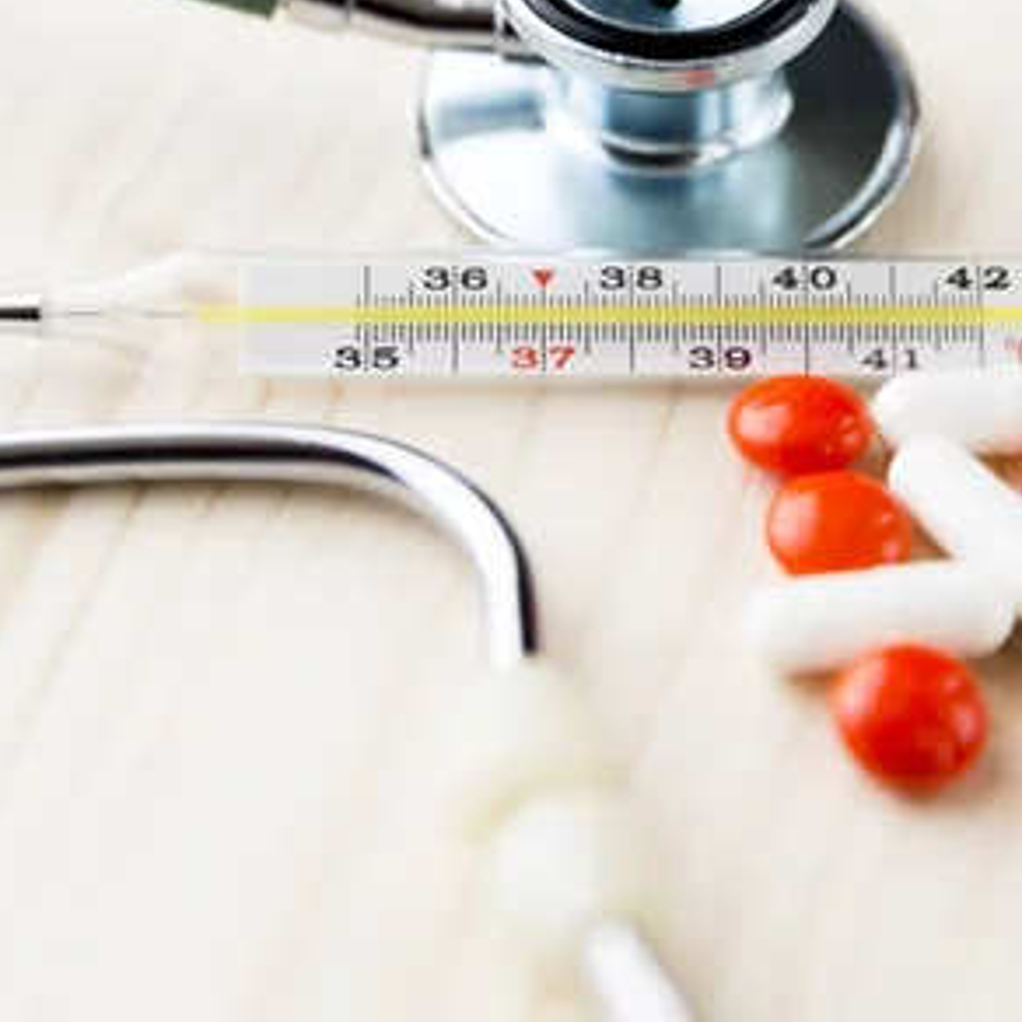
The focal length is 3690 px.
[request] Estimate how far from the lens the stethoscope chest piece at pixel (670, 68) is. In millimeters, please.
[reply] 290
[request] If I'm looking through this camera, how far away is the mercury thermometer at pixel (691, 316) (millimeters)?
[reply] 300
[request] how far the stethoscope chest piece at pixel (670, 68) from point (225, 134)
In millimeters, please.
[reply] 46
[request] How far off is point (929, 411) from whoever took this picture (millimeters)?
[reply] 292
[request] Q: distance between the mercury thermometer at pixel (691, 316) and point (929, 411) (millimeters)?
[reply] 22
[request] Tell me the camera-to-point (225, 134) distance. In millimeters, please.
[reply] 316
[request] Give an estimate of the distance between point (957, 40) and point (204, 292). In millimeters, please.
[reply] 72
